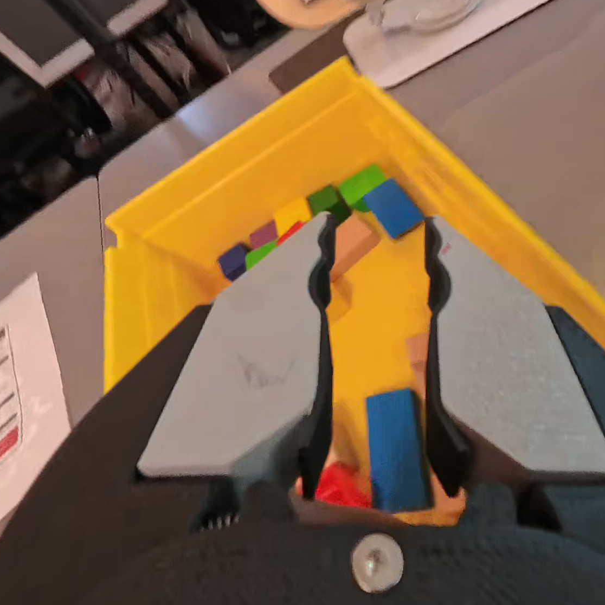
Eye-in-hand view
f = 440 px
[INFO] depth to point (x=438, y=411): 7.1 centimeters.
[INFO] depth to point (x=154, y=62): 235.4 centimeters.
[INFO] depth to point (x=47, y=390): 46.3 centimeters.
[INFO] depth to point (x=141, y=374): 8.7 centimeters.
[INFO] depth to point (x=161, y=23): 221.6 centimeters.
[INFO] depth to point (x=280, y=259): 11.1 centimeters.
